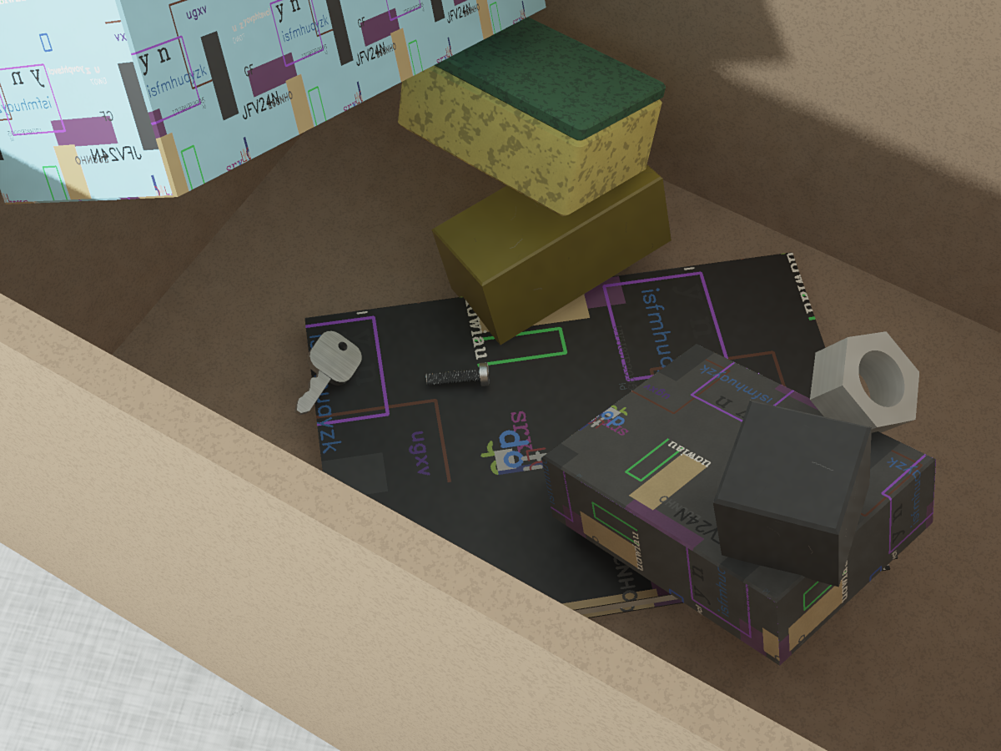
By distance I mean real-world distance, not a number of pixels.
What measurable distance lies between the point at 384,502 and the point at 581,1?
22.0cm

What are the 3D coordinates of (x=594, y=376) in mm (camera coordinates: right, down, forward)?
(38, 1, 540)

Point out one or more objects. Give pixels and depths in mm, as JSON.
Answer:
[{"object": "key", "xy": [329, 366], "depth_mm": 530}]

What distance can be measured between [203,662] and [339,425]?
104 mm

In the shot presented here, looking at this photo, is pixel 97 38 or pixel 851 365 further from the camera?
pixel 851 365

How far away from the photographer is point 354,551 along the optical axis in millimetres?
286

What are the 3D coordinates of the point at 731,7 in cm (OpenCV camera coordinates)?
(8.8, -14.0, 50.6)

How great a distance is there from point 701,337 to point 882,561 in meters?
0.136

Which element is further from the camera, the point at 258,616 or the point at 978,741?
the point at 978,741

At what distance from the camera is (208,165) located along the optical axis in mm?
349

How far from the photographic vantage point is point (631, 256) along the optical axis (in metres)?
0.555

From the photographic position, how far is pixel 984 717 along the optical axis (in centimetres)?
48.3

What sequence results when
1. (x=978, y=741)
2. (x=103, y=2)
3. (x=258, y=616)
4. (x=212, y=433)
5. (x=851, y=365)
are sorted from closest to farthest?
(x=212, y=433)
(x=103, y=2)
(x=258, y=616)
(x=851, y=365)
(x=978, y=741)

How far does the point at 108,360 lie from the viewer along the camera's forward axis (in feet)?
0.990

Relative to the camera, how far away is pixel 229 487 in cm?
29.8

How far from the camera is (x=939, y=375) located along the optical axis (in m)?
0.556

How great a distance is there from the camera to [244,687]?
47.9 centimetres

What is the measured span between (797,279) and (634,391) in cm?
11.2
